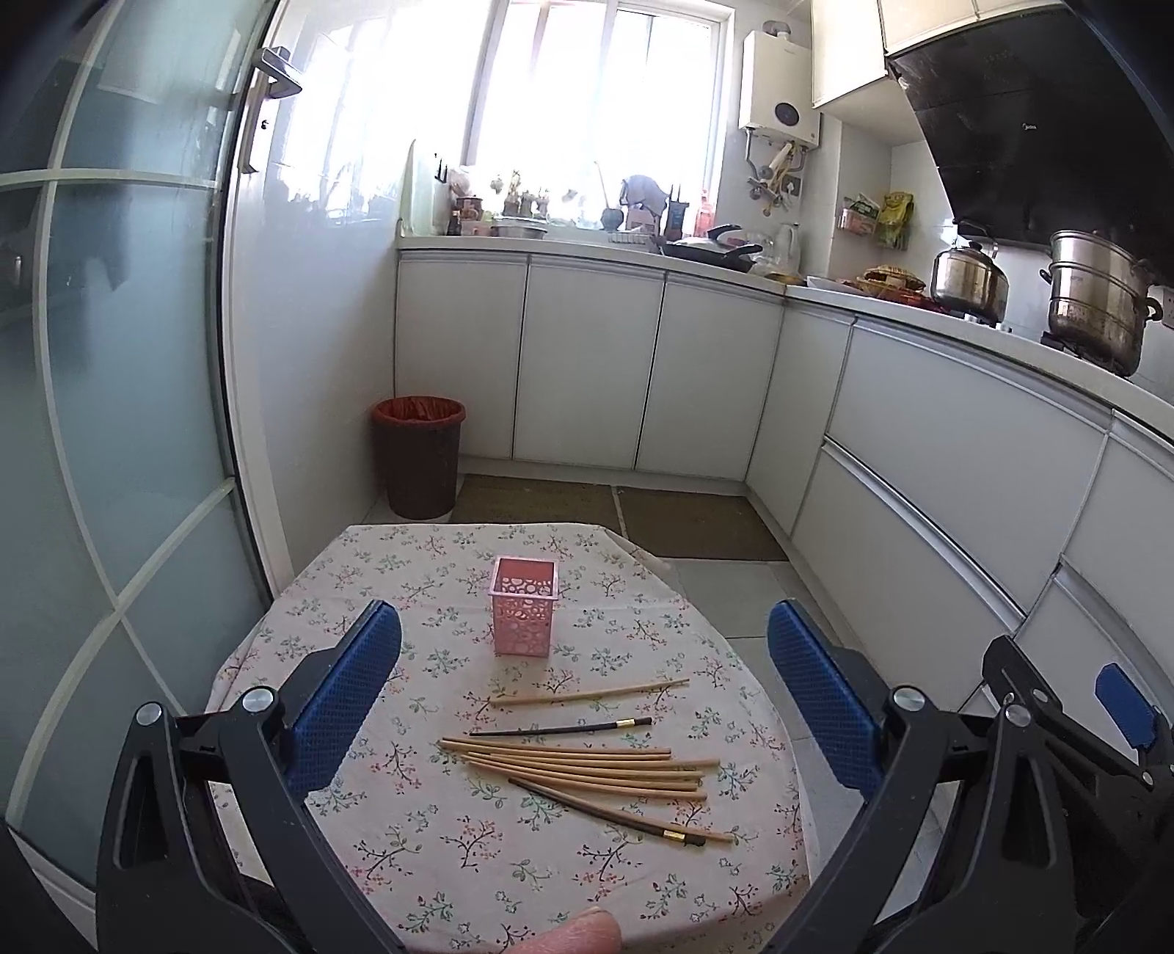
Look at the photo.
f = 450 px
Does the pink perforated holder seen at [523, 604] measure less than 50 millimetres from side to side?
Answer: No.
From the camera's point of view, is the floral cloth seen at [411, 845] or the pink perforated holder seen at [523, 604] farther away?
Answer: The pink perforated holder.
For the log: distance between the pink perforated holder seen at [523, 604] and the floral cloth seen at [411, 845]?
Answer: Approx. 293 millimetres.
